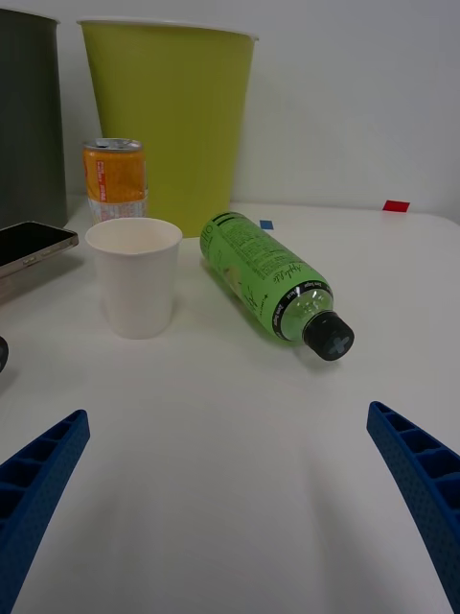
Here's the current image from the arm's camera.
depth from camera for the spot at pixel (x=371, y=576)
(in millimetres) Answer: About 173 mm.
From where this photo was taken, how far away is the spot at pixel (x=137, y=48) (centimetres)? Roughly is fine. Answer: I'd estimate 36 cm.
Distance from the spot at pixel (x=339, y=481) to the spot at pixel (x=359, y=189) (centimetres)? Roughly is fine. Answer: Straight line: 55 cm.
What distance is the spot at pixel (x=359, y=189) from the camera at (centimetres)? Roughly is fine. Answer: Around 64 cm.
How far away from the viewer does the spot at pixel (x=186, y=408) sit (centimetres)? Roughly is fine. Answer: Approximately 25 cm.
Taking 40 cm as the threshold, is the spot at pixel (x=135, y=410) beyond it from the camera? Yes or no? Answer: No.
